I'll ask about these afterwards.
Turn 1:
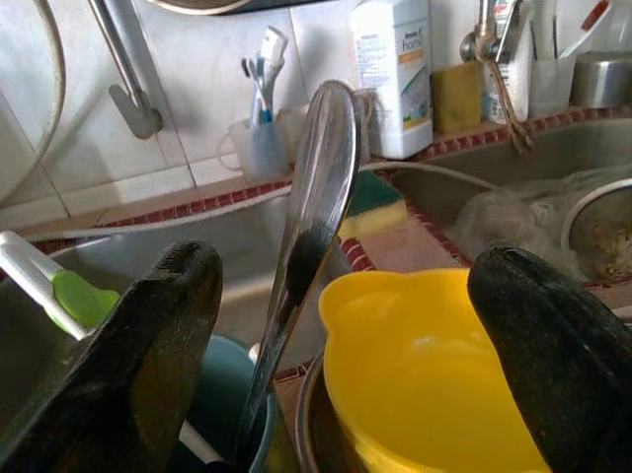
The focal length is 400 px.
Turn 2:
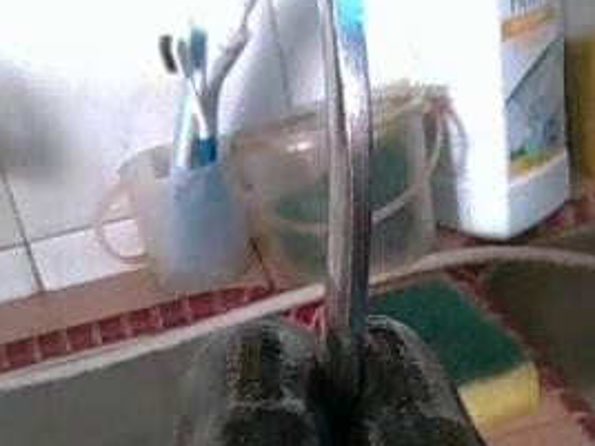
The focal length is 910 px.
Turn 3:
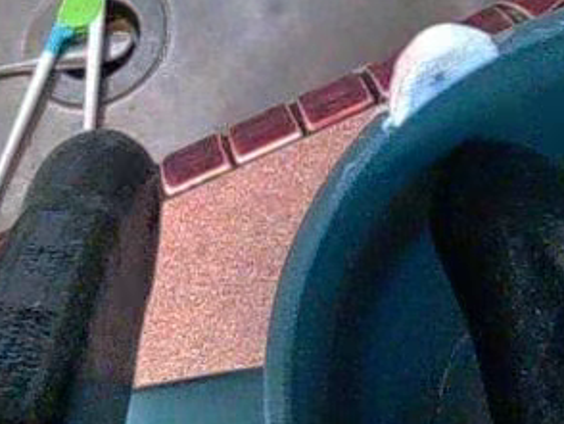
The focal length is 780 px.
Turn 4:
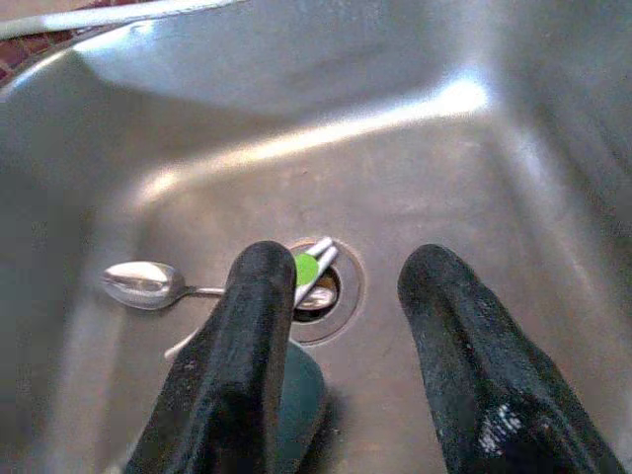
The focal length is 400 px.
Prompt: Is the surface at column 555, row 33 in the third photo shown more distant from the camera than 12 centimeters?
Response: no

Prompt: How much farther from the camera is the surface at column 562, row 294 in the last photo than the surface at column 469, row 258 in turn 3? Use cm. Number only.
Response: 14.4

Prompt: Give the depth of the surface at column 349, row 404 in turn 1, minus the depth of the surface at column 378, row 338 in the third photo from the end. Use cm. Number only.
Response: 6.3

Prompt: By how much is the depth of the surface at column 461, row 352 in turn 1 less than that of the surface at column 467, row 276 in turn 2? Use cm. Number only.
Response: 31.3

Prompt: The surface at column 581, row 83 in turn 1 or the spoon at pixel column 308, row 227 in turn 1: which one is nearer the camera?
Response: spoon at pixel column 308, row 227 in turn 1

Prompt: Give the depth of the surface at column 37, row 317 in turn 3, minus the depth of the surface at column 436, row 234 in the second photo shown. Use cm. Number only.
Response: -49.1

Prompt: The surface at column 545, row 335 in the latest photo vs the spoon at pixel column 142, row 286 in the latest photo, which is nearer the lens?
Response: surface at column 545, row 335 in the latest photo

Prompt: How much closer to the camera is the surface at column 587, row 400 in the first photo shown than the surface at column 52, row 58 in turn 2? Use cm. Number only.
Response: 47.8

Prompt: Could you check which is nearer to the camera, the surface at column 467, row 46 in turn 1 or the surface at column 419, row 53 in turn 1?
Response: surface at column 419, row 53 in turn 1

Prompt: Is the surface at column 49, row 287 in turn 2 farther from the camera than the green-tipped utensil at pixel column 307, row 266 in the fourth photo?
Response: yes

